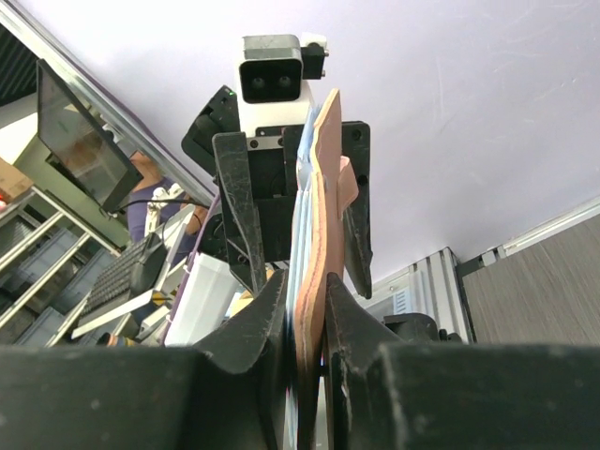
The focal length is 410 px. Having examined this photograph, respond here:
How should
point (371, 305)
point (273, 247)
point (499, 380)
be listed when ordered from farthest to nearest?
point (371, 305) > point (273, 247) > point (499, 380)

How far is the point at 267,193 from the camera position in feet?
0.96

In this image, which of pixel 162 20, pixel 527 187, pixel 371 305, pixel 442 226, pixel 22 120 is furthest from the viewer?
pixel 22 120

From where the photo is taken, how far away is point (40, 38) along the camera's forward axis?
653 millimetres

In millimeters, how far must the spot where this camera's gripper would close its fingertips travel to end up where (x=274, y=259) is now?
152

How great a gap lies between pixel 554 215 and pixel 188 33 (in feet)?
2.25

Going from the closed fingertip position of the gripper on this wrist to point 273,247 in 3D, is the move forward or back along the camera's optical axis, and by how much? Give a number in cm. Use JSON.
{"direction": "forward", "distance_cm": 14.9}

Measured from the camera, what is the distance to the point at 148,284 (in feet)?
2.16

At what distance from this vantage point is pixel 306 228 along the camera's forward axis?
12.3 cm

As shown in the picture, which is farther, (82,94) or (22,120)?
(22,120)

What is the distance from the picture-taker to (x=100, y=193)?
76.6 centimetres

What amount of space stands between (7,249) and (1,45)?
1.75m

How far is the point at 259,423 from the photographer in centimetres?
6.4

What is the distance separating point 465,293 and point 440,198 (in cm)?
17.5

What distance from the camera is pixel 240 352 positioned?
0.245ft

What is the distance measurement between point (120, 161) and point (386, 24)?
437 millimetres

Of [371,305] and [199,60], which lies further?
[371,305]

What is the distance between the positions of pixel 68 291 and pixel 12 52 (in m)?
2.19

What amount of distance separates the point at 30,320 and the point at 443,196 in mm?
3832

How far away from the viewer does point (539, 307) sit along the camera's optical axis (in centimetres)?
54.8

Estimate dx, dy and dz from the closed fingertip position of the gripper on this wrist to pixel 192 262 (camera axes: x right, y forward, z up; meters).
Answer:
(-0.117, 0.291, -0.021)

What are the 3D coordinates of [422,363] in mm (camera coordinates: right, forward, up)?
(10, 33, -12)

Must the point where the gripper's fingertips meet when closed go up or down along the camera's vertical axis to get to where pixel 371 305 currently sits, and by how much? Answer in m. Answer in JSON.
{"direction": "down", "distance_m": 0.143}

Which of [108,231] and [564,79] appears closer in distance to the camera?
[564,79]

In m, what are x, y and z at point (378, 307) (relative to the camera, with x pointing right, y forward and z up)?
(0.156, 0.797, -0.165)

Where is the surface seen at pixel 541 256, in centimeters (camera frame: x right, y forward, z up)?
(37.1, 60.6, -4.8)

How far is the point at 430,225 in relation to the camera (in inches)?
29.93
